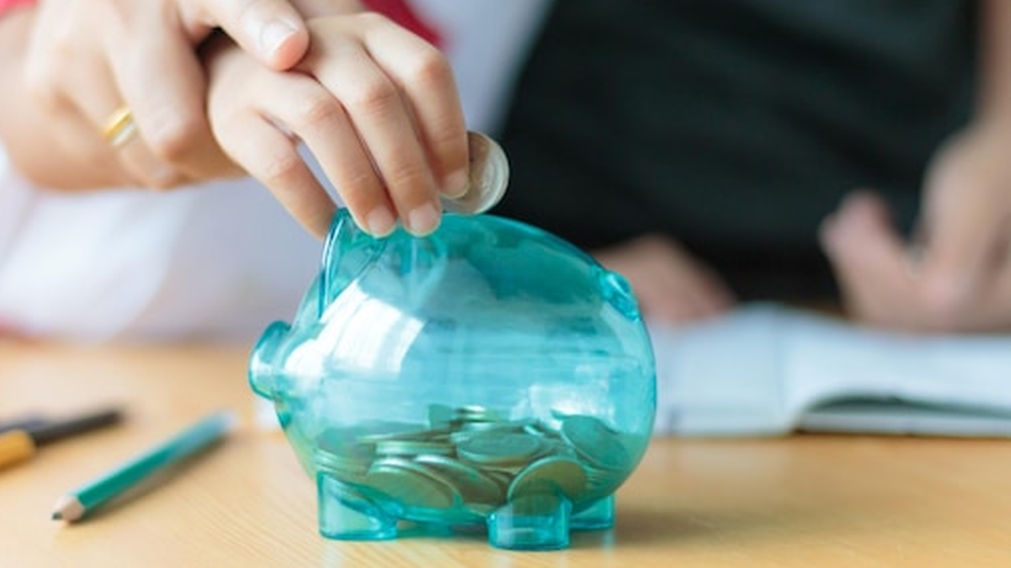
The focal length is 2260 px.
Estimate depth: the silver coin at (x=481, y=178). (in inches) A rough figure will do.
25 in
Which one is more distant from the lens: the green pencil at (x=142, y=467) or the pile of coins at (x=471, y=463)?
the green pencil
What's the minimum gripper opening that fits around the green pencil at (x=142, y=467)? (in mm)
8 mm
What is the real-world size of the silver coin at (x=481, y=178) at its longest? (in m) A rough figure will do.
0.02 m
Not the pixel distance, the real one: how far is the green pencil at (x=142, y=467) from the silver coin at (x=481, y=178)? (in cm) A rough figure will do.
16 cm
